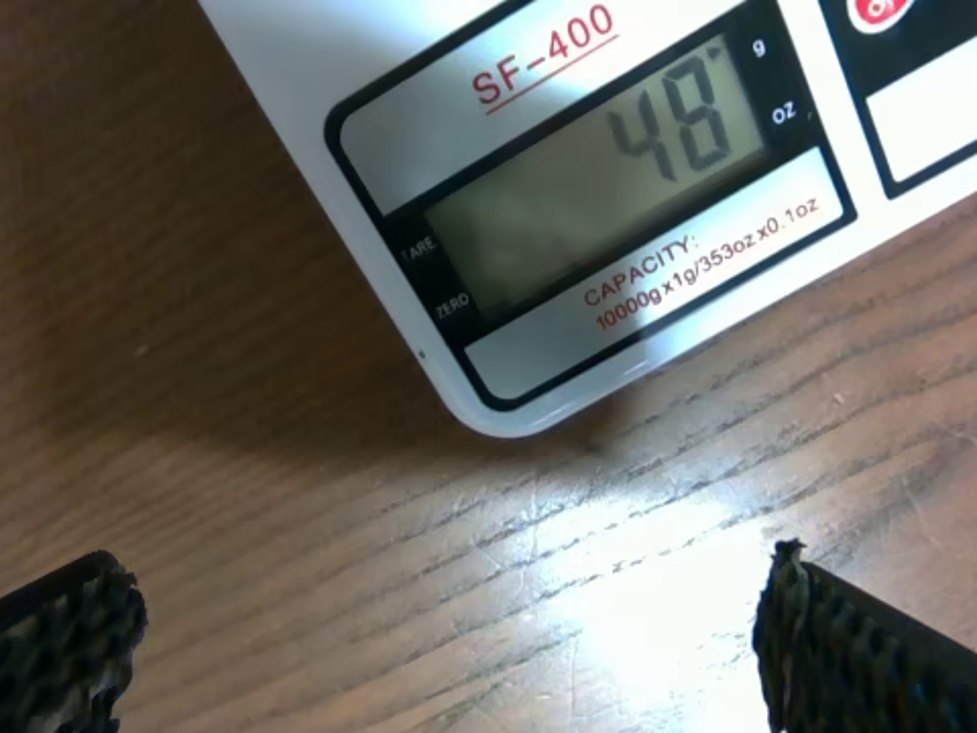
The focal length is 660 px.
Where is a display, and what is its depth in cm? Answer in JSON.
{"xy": [664, 141], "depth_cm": 10.2}
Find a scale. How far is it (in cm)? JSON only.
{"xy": [597, 165], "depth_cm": 10.2}
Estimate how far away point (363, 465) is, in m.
0.13
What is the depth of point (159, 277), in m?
0.12
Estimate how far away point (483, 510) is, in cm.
13.4
